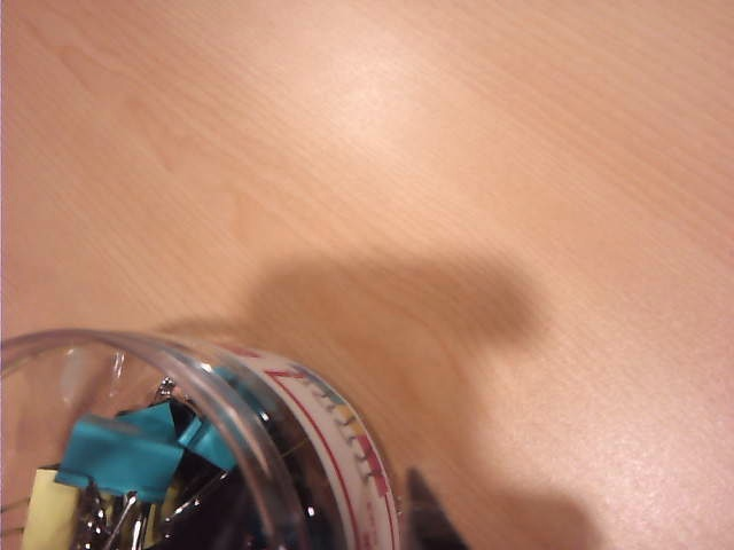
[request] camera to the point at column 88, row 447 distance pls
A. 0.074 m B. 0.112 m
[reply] B.
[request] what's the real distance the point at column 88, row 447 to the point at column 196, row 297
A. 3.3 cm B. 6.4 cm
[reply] B.
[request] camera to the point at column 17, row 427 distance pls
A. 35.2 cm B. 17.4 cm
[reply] B.
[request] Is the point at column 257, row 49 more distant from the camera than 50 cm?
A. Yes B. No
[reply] B.
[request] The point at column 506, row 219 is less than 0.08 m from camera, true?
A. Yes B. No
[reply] B.
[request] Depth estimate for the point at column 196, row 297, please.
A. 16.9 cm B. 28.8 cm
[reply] A.
